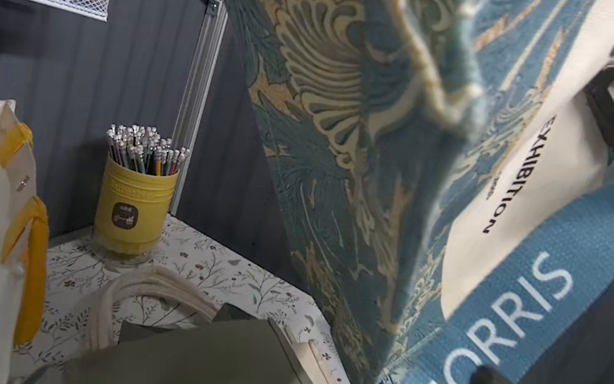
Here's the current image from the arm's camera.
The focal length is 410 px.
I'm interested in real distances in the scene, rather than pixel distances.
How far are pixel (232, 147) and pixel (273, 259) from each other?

About 0.235 meters

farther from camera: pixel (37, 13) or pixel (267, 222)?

Pixel (267, 222)

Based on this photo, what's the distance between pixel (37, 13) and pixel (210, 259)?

About 0.463 meters

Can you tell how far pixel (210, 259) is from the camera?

About 0.753 meters

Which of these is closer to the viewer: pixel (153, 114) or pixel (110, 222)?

Pixel (110, 222)

